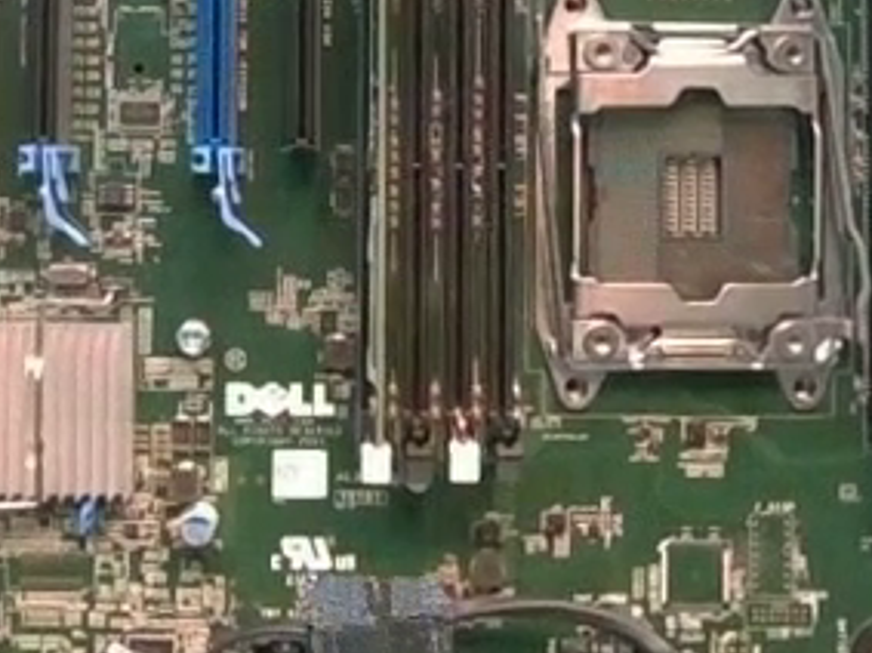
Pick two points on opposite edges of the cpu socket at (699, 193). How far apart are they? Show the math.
Actual span ≈ 8.4 cm
Endpoints: (699, 26), (699, 371)
Span in the image = 371 − 26 = 345 px
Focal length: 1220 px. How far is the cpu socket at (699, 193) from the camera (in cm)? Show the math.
Depth = focal length × actual span / span in the image = 1220 × 8.4 / 345 = 29.7 cm
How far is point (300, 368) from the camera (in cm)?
29.7
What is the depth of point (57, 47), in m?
0.292
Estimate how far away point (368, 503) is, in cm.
29.6
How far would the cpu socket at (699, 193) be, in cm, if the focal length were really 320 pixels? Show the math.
Depth = focal length × actual span / span in the image = 320 × 8.4 / 345 = 7.8 cm
